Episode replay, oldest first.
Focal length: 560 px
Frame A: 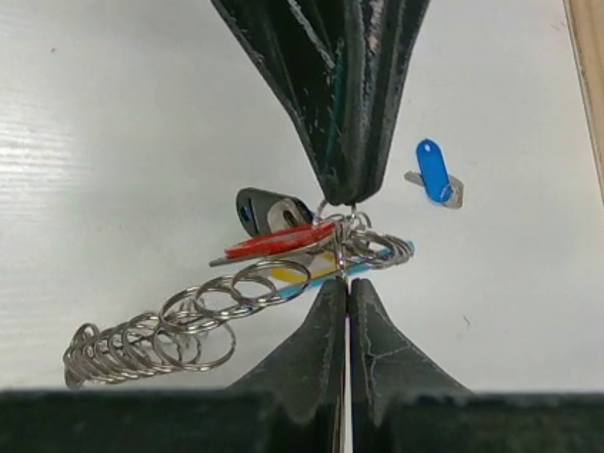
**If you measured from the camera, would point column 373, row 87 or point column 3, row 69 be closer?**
Point column 373, row 87 is the nearer one.

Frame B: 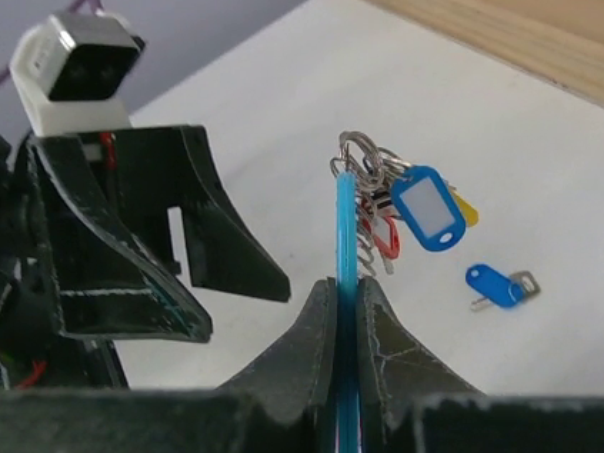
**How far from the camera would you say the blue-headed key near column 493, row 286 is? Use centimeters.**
Looks like 40.6 centimeters.

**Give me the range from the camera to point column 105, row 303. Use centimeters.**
That's 28.5 centimeters.

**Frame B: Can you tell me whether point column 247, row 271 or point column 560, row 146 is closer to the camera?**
point column 247, row 271

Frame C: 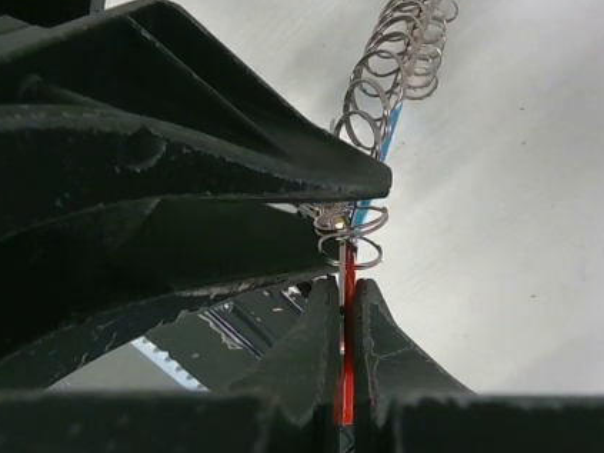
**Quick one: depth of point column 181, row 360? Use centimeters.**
About 42.0 centimeters from the camera.

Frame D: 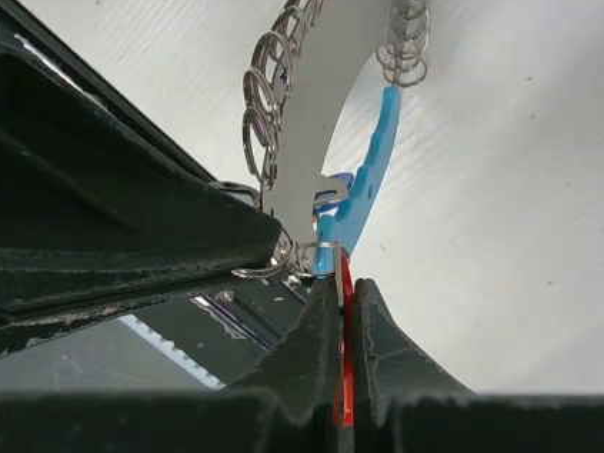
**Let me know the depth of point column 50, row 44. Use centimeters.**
Looks like 32.6 centimeters.

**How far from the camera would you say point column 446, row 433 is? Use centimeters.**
3.2 centimeters from the camera.

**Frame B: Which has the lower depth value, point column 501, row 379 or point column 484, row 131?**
Point column 501, row 379, I think.

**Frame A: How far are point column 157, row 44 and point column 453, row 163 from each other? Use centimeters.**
About 22.3 centimeters, straight-line.

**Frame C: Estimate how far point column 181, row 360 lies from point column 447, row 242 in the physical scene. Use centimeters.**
~21.3 centimeters

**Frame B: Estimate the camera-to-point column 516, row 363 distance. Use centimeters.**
The camera is 37.1 centimeters from point column 516, row 363.

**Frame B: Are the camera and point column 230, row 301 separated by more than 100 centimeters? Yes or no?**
no

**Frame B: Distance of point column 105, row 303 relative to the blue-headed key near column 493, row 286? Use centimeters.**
Around 26.8 centimeters.

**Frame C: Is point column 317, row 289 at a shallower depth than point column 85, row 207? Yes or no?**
no

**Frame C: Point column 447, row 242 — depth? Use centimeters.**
Somewhere near 35.6 centimeters.

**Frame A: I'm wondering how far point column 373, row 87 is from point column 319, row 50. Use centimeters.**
1.7 centimeters or so.

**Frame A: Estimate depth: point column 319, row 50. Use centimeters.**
Looks like 13.9 centimeters.

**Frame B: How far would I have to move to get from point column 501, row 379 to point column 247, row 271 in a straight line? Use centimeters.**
That's roughly 19.0 centimeters.

